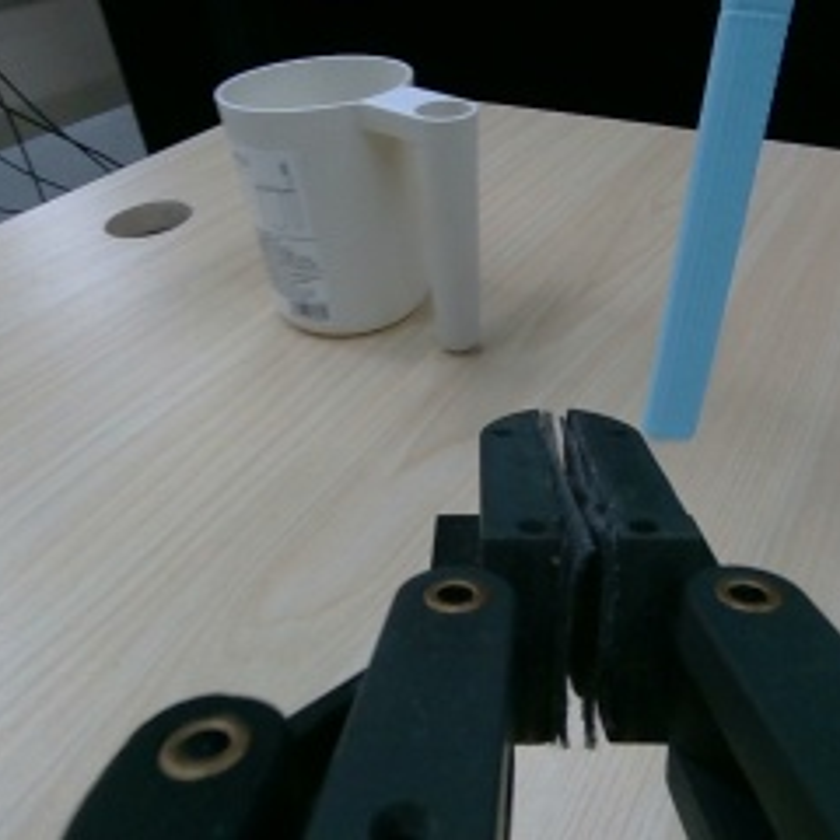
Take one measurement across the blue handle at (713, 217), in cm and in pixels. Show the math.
Physical size ≈ 1.1 cm
Edge pixels: (685, 211), (743, 224)
Apparent size = √((743 − 685)² + (224 − 211)²) = 59 px
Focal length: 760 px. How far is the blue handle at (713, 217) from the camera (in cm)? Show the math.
Depth = focal length × physical size ÷ apparent size = 760 × 1.1 ÷ 59 = 14.2 cm
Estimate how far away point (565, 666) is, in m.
0.080
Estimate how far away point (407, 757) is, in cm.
5.3
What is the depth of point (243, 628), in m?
0.216
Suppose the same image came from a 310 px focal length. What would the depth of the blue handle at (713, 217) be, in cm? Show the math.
Depth = focal length × physical size ÷ apparent size = 310 × 1.1 ÷ 59 = 5.8 cm
